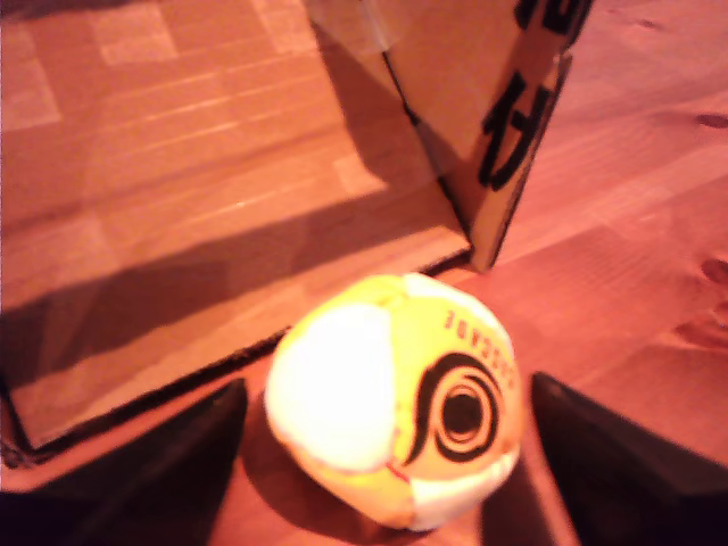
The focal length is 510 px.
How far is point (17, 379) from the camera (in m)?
0.136
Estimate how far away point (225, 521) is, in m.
0.129
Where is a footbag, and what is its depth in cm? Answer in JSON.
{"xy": [395, 399], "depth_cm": 10.5}
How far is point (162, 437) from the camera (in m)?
0.096
